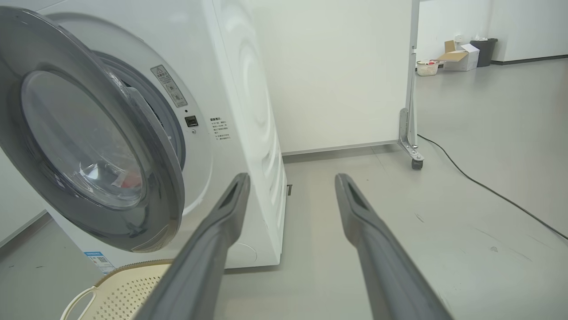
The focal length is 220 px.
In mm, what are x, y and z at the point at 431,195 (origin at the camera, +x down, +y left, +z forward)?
(69, -550, 814)

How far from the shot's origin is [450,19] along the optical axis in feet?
7.405

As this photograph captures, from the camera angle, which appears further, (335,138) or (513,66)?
(513,66)

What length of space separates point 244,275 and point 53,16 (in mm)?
685

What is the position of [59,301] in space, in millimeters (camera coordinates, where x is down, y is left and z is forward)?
(403, 735, 663)

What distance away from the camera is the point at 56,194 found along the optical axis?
1.578 feet

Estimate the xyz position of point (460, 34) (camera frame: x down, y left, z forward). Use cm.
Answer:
(-157.0, -192.8, 231.3)

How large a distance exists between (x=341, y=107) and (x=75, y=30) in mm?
881

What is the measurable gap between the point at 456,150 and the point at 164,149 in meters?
1.238

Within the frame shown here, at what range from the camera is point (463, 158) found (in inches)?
38.17

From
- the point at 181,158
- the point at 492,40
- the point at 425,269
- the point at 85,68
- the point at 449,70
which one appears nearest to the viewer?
the point at 85,68

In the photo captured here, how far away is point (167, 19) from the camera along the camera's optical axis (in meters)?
0.326

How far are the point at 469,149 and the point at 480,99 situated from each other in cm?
88.9

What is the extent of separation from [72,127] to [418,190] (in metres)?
1.084

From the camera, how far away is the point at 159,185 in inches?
12.96

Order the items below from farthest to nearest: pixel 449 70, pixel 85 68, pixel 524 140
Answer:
pixel 449 70
pixel 524 140
pixel 85 68

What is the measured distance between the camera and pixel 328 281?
0.587 meters

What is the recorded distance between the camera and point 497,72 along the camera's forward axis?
2151 millimetres

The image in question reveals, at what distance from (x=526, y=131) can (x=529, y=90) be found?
2.903 feet

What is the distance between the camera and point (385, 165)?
104.1 cm

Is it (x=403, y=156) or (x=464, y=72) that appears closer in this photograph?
(x=403, y=156)

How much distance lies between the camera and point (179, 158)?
465 millimetres

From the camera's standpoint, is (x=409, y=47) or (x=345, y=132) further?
(x=345, y=132)
